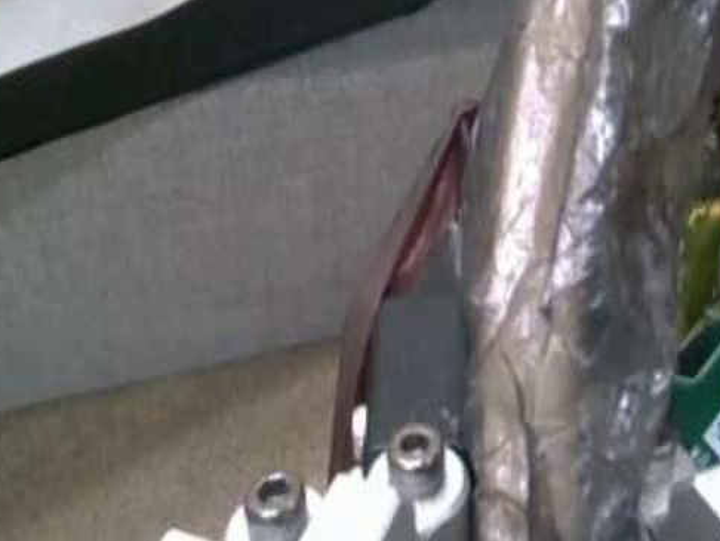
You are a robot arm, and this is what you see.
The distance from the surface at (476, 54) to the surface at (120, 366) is 28.1 centimeters.
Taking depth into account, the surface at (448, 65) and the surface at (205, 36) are 13.7 centimeters apart.
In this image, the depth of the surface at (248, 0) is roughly 30.9 centimeters.
